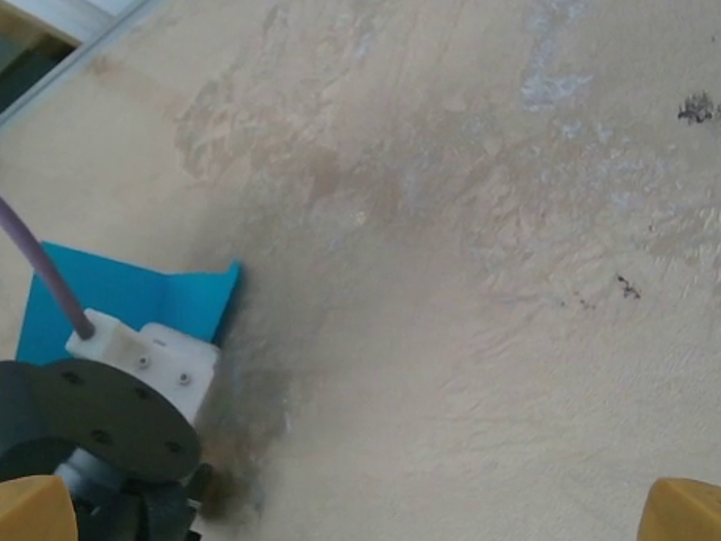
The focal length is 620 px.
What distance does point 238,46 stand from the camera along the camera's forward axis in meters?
0.436

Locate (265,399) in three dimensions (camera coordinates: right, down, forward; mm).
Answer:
(-53, 72, 340)

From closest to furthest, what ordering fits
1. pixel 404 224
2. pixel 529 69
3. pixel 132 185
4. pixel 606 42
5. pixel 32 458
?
pixel 32 458, pixel 606 42, pixel 529 69, pixel 404 224, pixel 132 185

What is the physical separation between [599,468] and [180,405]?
179 millimetres

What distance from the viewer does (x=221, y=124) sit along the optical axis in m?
0.427

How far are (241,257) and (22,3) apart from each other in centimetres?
45.0

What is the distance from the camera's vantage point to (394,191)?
316 millimetres

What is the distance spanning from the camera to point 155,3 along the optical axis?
0.531m

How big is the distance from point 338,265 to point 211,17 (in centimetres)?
25.5

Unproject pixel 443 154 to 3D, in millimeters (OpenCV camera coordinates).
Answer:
(40, -57, 304)

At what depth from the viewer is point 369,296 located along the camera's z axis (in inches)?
12.25

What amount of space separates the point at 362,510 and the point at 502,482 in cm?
7.3

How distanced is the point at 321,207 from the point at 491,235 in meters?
0.109

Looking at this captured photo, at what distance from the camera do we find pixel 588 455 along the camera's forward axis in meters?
0.229

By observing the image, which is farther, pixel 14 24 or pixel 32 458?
pixel 14 24

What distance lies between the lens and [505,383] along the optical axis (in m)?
0.256

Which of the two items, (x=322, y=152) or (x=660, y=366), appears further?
(x=322, y=152)

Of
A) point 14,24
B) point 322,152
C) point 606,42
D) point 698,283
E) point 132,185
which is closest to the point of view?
point 698,283

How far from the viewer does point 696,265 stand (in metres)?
0.222

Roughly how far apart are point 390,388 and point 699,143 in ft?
0.538

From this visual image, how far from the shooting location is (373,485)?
11.20 inches

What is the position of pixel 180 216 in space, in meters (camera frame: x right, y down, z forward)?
(-0.127, -0.038, 0.434)
